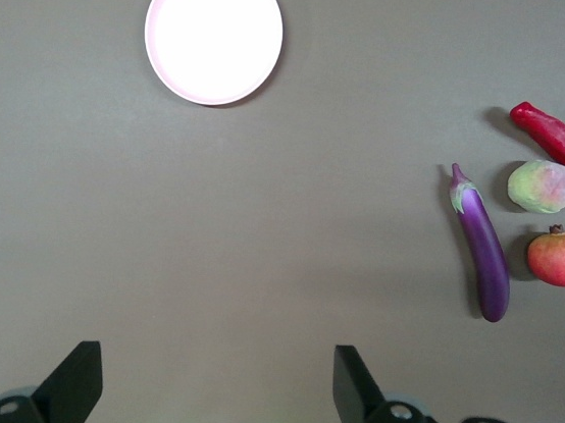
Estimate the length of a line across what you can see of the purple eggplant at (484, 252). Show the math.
Actual size ≈ 22.8 cm
Edges: (463, 174), (502, 317)
Apparent size = √((502 − 463)² + (317 − 174)²) = 148 px
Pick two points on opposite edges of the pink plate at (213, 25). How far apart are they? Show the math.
Actual size ≈ 19.7 cm
Edges: (145, 37), (281, 37)
Apparent size = 281 − 145 = 136 px
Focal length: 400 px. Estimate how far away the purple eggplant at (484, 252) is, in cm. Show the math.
Distance = focal length × actual size ÷ apparent size = 400 × 22.8 ÷ 148 = 61.6 cm
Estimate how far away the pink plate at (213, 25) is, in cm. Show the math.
Distance = focal length × actual size ÷ apparent size = 400 × 19.7 ÷ 136 = 57.9 cm
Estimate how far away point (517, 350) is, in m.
0.627
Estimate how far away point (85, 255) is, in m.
0.655
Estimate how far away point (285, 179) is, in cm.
61.2
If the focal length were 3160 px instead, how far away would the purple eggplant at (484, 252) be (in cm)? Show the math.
Distance = focal length × actual size ÷ apparent size = 3160 × 22.8 ÷ 148 = 486.8 cm
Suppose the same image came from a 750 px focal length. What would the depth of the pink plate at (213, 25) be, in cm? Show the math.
Distance = focal length × actual size ÷ apparent size = 750 × 19.7 ÷ 136 = 108.6 cm
